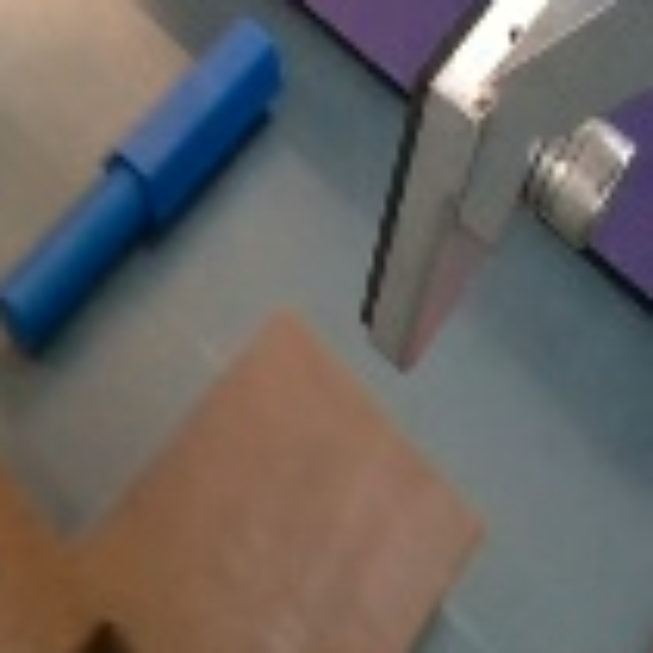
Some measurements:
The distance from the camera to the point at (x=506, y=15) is 12 centimeters.
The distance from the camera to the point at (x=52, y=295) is 24 centimeters.
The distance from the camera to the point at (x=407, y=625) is 21 centimeters.
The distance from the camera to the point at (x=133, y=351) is 26 centimeters.
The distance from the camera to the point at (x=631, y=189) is 28 centimeters.
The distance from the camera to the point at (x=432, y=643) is 24 centimeters.
